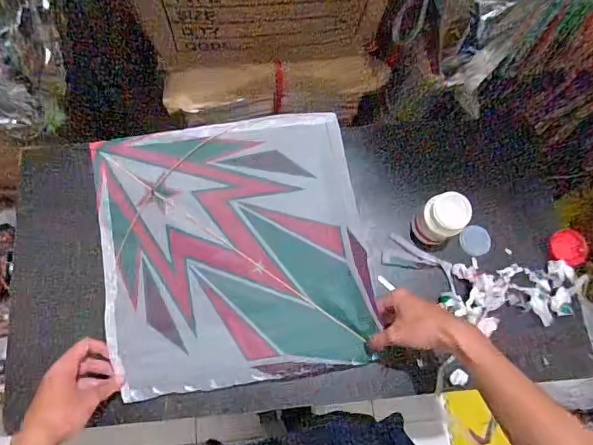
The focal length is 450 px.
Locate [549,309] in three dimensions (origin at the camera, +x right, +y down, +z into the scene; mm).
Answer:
(350, 120, 637)

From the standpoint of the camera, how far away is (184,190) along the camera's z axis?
57.4 cm

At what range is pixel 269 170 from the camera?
0.602 meters

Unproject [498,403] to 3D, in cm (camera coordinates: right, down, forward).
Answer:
(19.4, 17.4, 44.1)

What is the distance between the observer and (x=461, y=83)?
74.8 cm

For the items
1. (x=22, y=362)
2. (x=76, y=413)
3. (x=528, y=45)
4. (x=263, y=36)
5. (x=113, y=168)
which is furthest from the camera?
(x=22, y=362)

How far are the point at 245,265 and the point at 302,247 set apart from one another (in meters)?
0.080

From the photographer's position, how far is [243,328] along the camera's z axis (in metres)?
0.585

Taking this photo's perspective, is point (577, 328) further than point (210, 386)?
Yes

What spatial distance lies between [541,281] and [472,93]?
31.6 centimetres

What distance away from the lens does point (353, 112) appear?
0.884m

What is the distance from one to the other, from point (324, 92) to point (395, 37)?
165 mm

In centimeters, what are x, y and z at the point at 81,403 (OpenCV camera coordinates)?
(-23.7, 19.9, 48.3)

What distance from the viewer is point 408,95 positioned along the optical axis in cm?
81.5

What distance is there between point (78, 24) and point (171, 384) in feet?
2.029

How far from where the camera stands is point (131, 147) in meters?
0.553

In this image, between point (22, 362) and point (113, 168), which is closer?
point (113, 168)

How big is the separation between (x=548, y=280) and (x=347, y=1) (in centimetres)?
53.7

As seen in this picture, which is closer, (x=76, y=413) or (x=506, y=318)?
(x=76, y=413)

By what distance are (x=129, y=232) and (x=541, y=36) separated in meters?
0.659

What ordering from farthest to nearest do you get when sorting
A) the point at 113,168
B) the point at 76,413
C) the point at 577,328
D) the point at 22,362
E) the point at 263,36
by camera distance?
the point at 22,362 → the point at 263,36 → the point at 577,328 → the point at 113,168 → the point at 76,413

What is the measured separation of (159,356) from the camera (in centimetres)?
56.6

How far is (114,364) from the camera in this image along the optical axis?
0.549 metres
